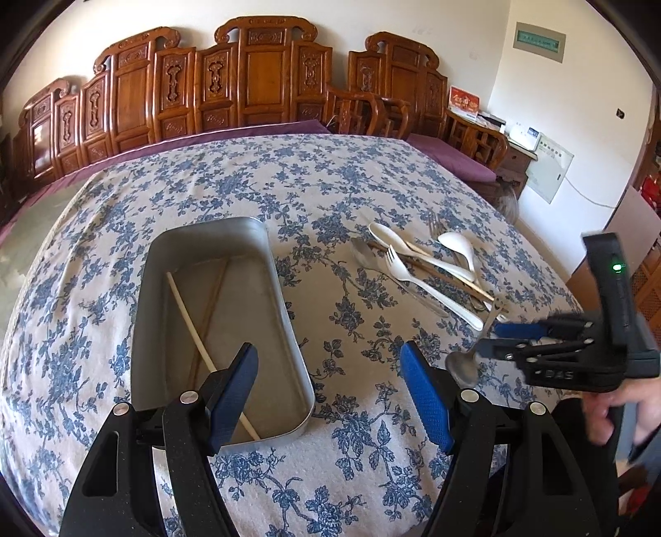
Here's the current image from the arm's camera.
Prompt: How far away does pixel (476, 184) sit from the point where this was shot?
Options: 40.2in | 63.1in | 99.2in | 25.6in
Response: 40.2in

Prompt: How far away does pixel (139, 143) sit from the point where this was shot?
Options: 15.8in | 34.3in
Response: 34.3in

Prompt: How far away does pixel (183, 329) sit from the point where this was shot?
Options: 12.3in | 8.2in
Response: 8.2in

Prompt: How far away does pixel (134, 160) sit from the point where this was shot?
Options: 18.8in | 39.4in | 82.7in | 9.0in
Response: 18.8in

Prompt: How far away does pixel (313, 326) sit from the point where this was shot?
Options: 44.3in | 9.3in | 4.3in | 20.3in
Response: 9.3in

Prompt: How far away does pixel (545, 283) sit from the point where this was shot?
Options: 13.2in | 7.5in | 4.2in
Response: 13.2in

